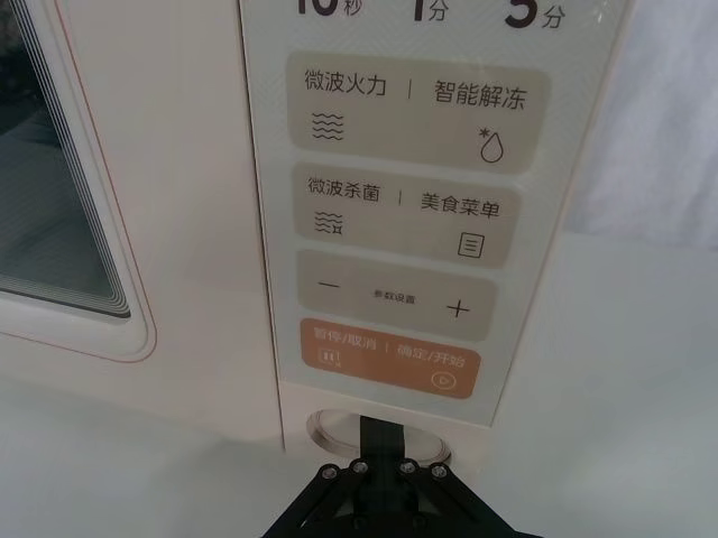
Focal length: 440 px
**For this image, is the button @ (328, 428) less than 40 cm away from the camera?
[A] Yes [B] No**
[A] Yes

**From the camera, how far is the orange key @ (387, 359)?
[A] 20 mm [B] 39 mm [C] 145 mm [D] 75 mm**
[C] 145 mm

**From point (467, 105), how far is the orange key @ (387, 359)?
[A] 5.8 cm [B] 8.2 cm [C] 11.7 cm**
[B] 8.2 cm

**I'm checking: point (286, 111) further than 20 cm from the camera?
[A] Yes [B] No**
[B] No

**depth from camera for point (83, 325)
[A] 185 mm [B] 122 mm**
[A] 185 mm

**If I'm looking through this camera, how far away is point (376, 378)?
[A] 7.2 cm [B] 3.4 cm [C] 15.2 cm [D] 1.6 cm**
[C] 15.2 cm

